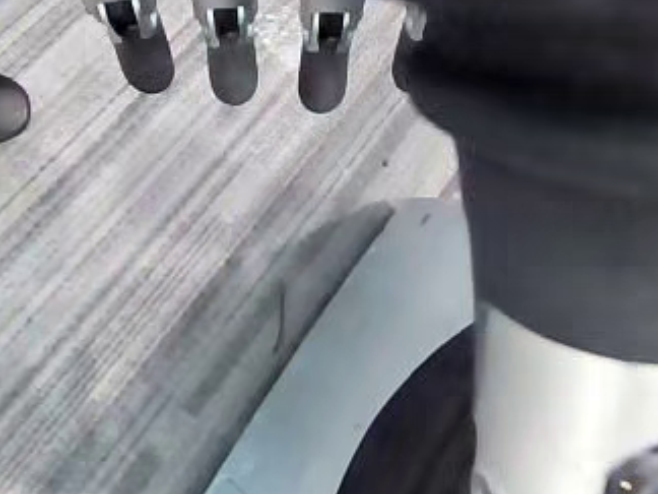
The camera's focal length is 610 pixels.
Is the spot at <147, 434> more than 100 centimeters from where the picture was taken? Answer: No
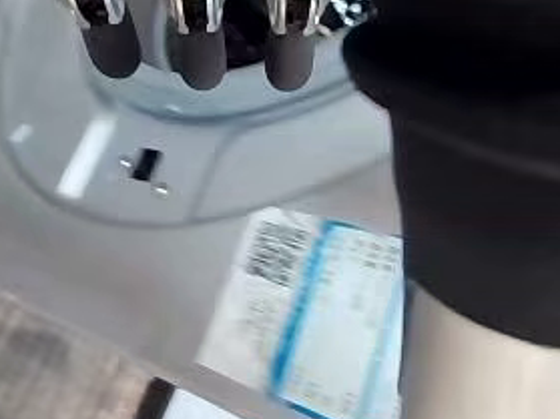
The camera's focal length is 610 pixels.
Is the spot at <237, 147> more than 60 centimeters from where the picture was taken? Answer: No
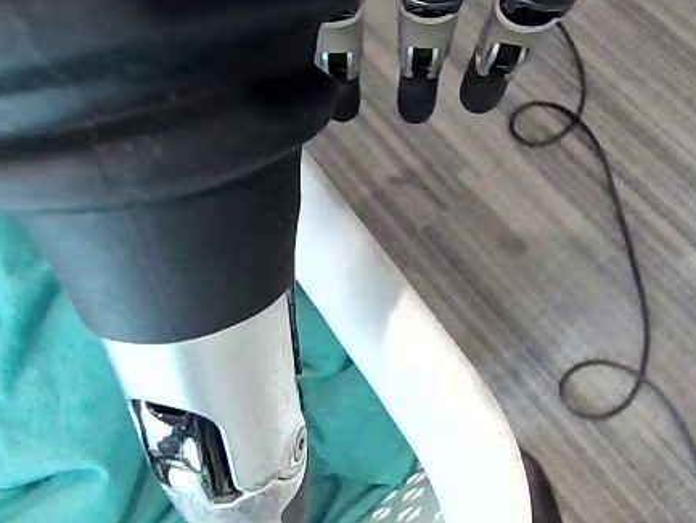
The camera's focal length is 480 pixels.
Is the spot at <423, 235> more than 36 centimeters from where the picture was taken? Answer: Yes
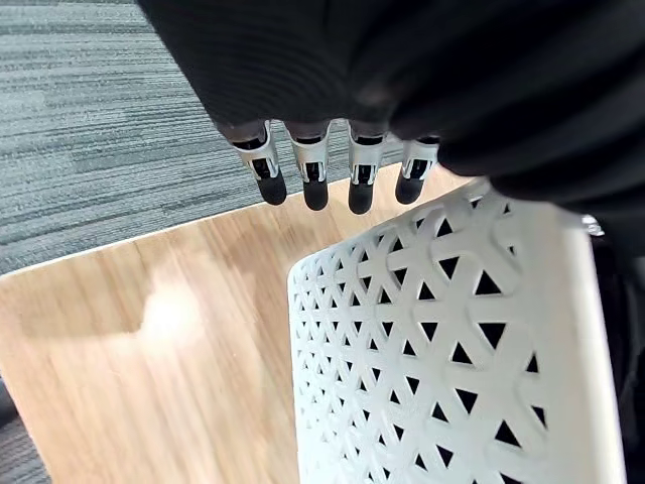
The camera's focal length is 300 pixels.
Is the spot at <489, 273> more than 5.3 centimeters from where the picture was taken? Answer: Yes
